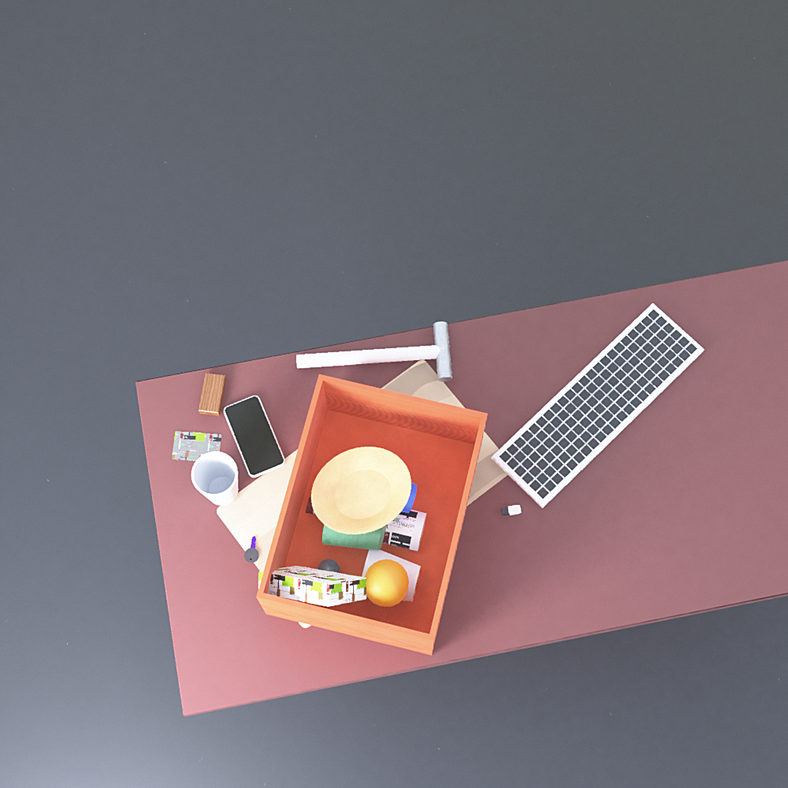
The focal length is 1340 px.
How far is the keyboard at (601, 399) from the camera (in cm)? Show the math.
Actual span ≈ 43.3 cm
Opposite edges: (516, 482), (678, 326)
Span in pixels = √((678 − 516)² + (482 − 326)²) = 225 px
Depth = focal length × actual span / span in pixels = 1340 × 43.3 / 225 = 257.9 cm
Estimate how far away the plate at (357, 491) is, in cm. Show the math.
Actual span ≈ 17.4 cm
Opposite edges: (315, 513), (407, 467)
Span in pixels = √((407 − 315)² + (513 − 467)²) = 103 px
Depth = focal length × actual span / span in pixels = 1340 × 17.4 / 103 = 226.4 cm
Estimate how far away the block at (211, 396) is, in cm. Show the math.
Actual span ≈ 7.6 cm
Opposite edges: (208, 414), (216, 374)
Span in pixels = √((216 − 208)² + (414 − 374)²) = 41 px
Depth = focal length × actual span / span in pixels = 1340 × 7.6 / 41 = 248.4 cm
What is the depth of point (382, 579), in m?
2.224
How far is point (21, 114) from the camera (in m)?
3.500
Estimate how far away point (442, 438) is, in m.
2.466
